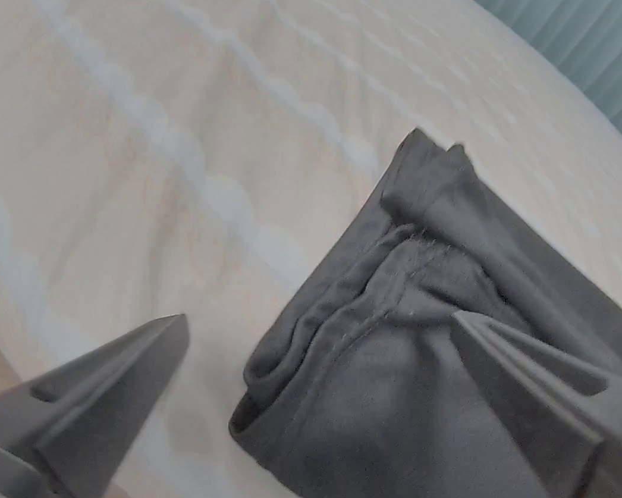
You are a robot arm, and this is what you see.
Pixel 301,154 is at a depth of 6 in.
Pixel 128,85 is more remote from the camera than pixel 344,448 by 1 in.
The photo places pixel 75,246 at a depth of 3 in.
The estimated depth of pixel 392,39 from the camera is 10 in.
